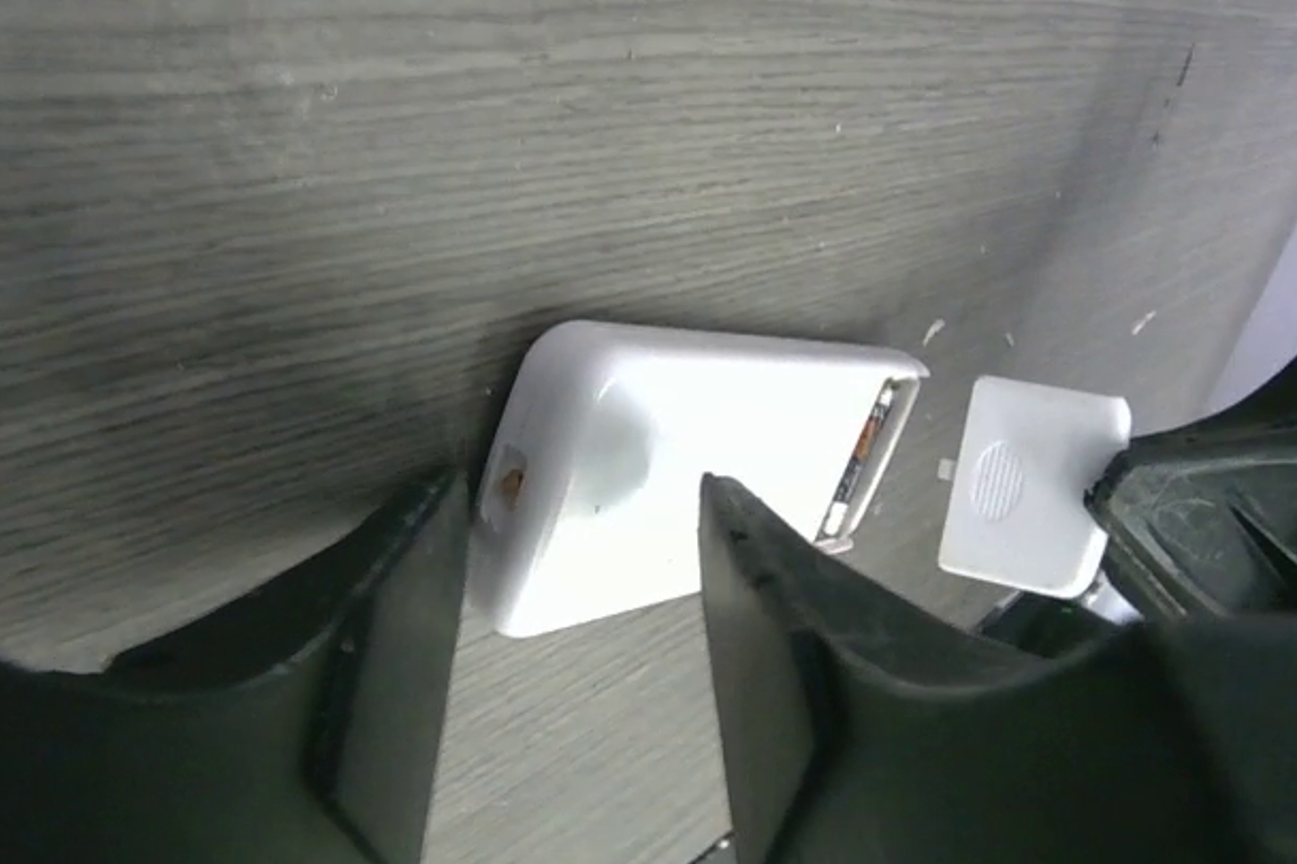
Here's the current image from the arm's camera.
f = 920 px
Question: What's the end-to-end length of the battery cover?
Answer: About 5 cm.

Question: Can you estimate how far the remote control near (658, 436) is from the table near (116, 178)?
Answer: About 10 cm.

